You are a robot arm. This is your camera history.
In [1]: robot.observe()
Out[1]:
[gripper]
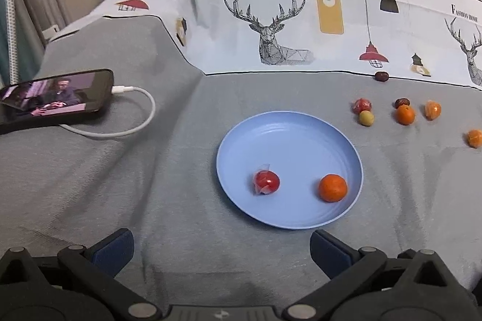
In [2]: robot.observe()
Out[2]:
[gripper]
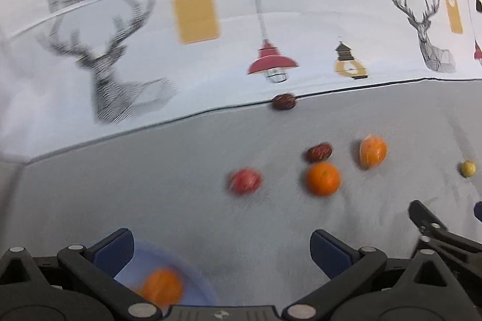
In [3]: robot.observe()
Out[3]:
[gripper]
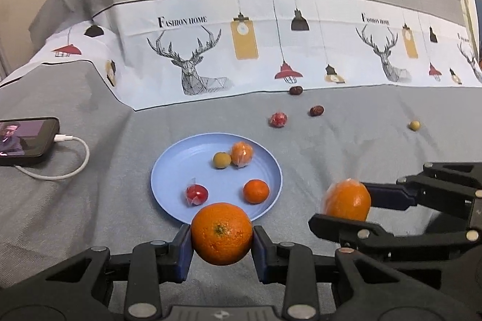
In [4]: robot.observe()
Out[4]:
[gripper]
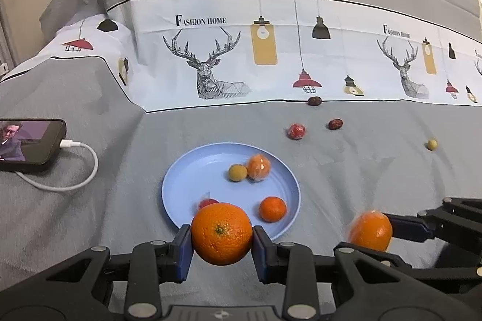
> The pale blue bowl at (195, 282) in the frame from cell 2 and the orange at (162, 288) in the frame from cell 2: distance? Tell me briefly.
Close to 2.9 cm.
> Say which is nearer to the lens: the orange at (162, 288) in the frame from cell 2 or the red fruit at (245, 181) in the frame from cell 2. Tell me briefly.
The orange, I think.
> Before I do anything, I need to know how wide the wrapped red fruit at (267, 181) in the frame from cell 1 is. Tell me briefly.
Close to 3.4 cm.
